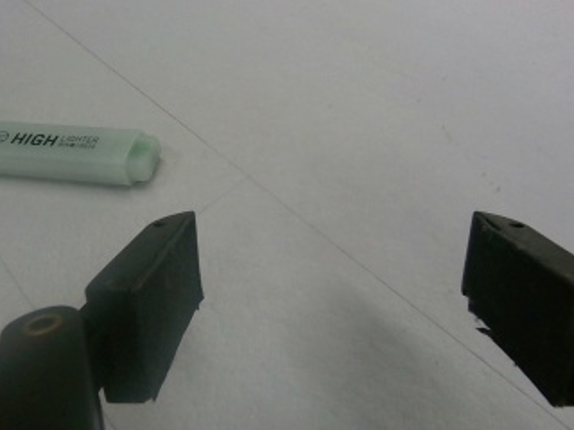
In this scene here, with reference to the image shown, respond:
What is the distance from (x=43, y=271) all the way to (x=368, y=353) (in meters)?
0.12

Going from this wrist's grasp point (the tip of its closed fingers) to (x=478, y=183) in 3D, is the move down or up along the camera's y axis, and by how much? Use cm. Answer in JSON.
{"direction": "up", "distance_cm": 2.0}

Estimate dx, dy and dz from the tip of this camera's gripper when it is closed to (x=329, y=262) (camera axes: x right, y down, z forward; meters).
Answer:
(0.004, 0.011, 0.033)

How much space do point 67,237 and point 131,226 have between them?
2.4 centimetres

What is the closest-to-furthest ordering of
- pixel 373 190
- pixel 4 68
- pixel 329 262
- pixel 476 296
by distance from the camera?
pixel 476 296 → pixel 329 262 → pixel 373 190 → pixel 4 68

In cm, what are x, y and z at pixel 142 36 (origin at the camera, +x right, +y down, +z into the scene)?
(-8.6, -10.6, 23.3)

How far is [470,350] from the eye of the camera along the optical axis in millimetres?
126

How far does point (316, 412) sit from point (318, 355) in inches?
0.67

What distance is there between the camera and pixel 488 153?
179 mm

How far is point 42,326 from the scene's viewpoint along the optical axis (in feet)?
0.20

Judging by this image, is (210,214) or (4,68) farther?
(4,68)

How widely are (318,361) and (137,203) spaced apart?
0.313 ft

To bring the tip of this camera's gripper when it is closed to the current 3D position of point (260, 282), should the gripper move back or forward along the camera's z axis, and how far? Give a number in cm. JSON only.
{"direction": "forward", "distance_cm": 2.9}

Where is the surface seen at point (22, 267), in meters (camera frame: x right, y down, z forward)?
(-0.097, 0.019, 0.144)

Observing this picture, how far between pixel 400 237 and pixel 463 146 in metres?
0.06

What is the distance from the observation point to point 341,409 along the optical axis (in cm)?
11.7

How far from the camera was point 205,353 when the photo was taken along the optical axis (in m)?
0.13

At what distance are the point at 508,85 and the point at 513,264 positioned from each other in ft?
0.56

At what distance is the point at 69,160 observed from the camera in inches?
6.21

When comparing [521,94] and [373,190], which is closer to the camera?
[373,190]

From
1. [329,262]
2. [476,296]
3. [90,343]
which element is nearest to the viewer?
[90,343]

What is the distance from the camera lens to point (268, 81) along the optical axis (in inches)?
8.20

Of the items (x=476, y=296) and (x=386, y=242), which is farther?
(x=386, y=242)

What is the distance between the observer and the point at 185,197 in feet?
0.54

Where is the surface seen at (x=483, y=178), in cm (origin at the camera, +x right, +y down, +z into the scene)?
(8.7, -1.6, 17.0)

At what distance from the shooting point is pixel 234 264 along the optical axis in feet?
0.48

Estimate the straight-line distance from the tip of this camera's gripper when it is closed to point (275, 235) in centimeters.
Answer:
4.3
